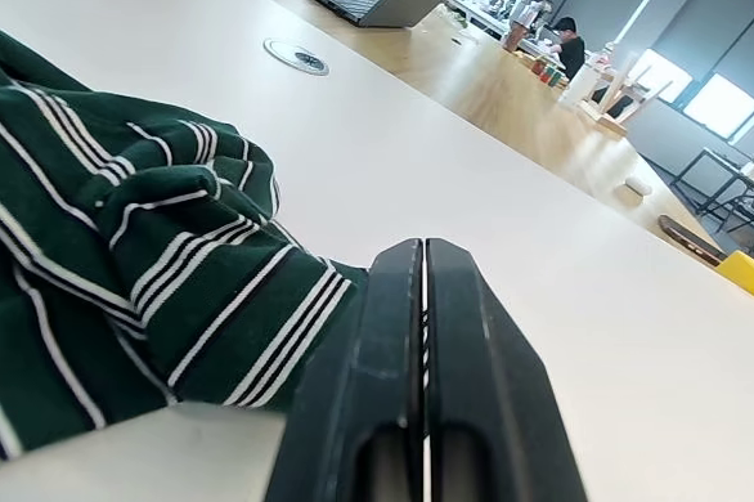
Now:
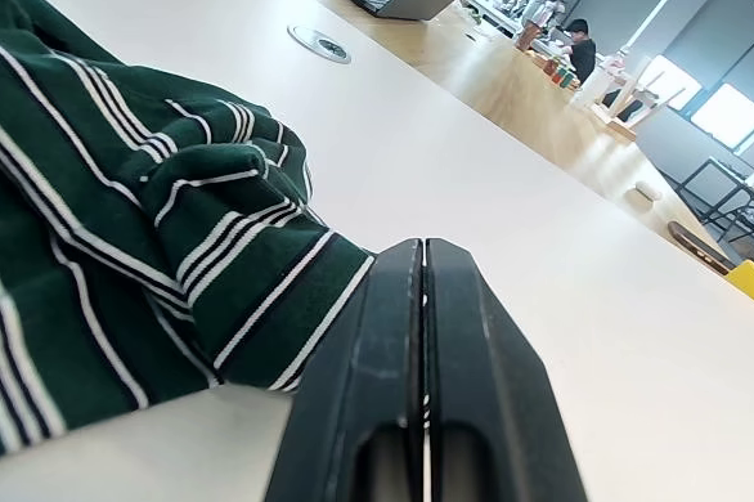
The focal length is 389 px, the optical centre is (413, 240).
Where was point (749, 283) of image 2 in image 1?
[740, 274]
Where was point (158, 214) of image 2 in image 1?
[113, 238]
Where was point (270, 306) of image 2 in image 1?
[223, 323]
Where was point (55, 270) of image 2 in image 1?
[16, 298]
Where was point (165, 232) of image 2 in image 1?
[119, 255]
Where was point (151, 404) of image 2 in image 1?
[108, 424]
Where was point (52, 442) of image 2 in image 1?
[9, 464]
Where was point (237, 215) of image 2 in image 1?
[189, 235]
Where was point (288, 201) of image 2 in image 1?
[244, 218]
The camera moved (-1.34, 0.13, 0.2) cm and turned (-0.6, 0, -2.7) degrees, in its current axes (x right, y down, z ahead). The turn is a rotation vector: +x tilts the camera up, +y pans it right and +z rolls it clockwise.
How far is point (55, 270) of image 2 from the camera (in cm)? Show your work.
In image 1: (16, 298)
Lens distortion: small
Corrected for the turn = (16, 298) rotated by (0.6, 0, 2.7) degrees = (14, 275)
Shift in x = 14 - 55 = -41 px
Pixels from centre = 14 - 413 = -399 px
Depth = (focal length * move right - pixels from centre * move ahead) / shift = (389 * (-1.34) - (-399) * 0.2) / (-41) = (-521.26 - (-79.8)) / (-41) = -441.46 / (-41) = 10.8 cm
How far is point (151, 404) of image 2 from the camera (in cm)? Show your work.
In image 1: (108, 424)
Lens distortion: small
Corrected for the turn = (108, 424) rotated by (0.6, 0, 2.7) degrees = (101, 405)
Shift in x = 101 - 151 = -50 px
Pixels from centre = 101 - 413 = -312 px
Depth = (focal length * move right - pixels from centre * move ahead) / shift = (389 * (-1.34) - (-312) * 0.2) / (-50) = (-521.26 - (-62.4)) / (-50) = -458.86 / (-50) = 9.2 cm
